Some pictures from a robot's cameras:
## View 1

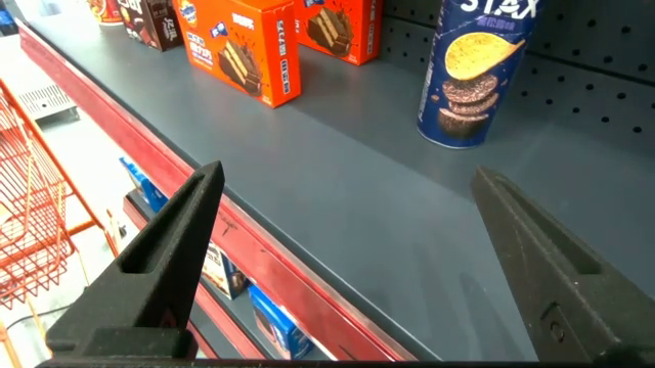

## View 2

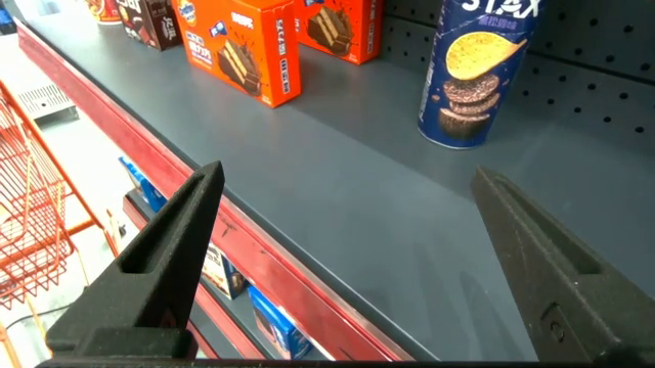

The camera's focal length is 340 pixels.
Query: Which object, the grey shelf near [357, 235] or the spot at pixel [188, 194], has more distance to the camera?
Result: The grey shelf near [357, 235]
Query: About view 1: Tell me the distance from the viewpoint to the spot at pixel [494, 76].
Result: 0.285 metres
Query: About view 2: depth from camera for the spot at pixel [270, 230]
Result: 0.272 metres
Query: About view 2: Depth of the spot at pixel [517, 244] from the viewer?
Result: 0.099 metres
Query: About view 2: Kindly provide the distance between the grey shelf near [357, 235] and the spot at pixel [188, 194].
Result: 0.177 metres
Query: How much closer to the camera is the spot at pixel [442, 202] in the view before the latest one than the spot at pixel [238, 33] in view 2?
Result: 0.065 metres
